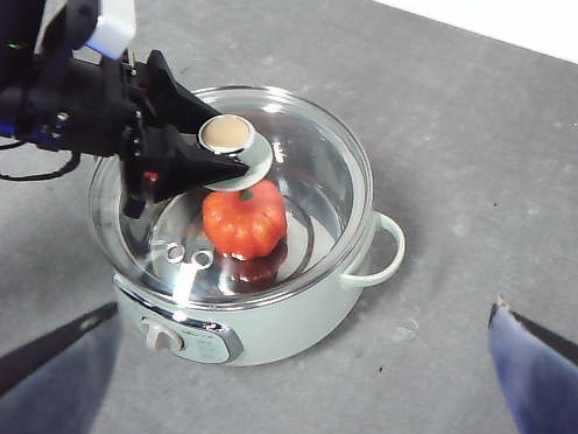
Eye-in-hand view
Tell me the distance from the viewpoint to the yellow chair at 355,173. I can't tell, because I don't see any yellow chair.
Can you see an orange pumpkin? Yes.
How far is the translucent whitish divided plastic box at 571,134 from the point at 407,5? I don't see the translucent whitish divided plastic box anywhere in the frame.
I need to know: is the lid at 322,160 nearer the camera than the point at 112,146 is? No.
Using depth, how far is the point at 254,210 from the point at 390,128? Around 28.0 cm.
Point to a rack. I can't spot any rack.
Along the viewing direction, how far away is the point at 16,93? Around 32.4 cm.
